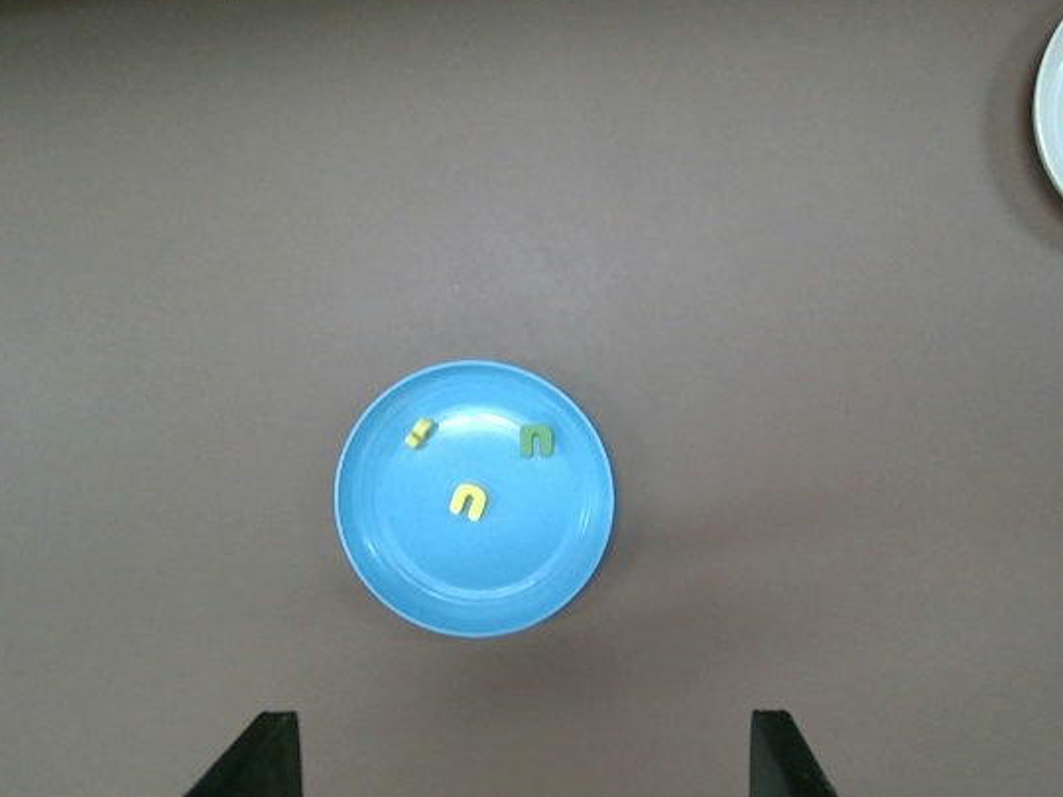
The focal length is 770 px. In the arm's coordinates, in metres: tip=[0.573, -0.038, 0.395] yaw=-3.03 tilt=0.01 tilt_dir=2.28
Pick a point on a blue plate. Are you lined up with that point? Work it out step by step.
Blue plate: pixel (495, 575)
Going straight down, the gripper lands at: (561, 471)
Error right in the image ≈ -0.051 m
Error up in the image ≈ -0.076 m
Image right, in the arm's axes = (cos(yaw), sin(yaw)) = (cos(-3.03), sin(-3.03)) = (-0.994, -0.111)
Image up, in the arm's axes = (-sin(yaw), cos(yaw)) = (0.111, -0.994)
Move = error right · image right + error up · image up = -0.051 · (-0.994, -0.111) + (-0.076) · (0.111, -0.994) = (0.042, 0.081) m
New position = tip + move = (0.573, -0.038) + (0.042, 0.081) = (0.615, 0.043) m
Length of the move = √(0.042² + 0.081²) = 0.091 m
Lined up (within 0.02 m)? 0.091 ≥ 0.02, so no
